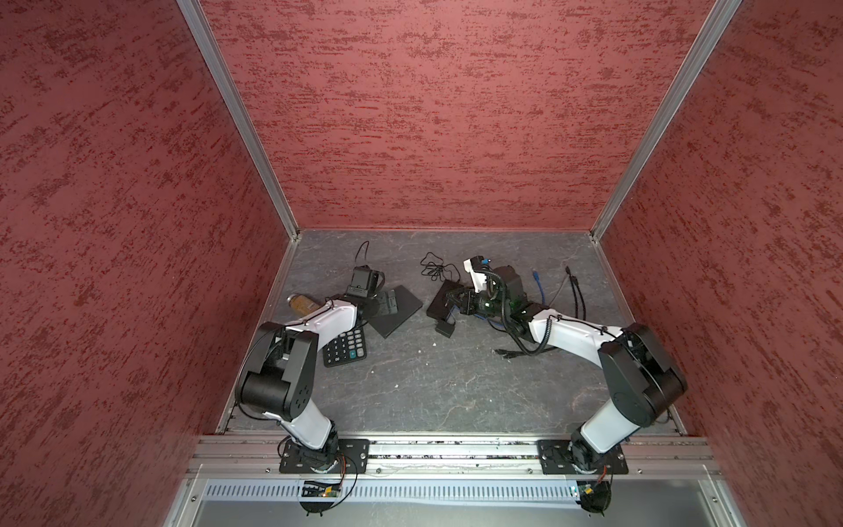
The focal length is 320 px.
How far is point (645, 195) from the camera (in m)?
1.02
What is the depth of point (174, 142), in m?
0.70
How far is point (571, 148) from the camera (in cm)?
100.6
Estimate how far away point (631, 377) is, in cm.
46.2
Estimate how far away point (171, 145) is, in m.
0.68
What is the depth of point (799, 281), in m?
0.59
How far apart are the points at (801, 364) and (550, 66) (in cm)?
81.9
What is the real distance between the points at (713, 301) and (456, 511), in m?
0.77
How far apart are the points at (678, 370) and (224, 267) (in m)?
1.02
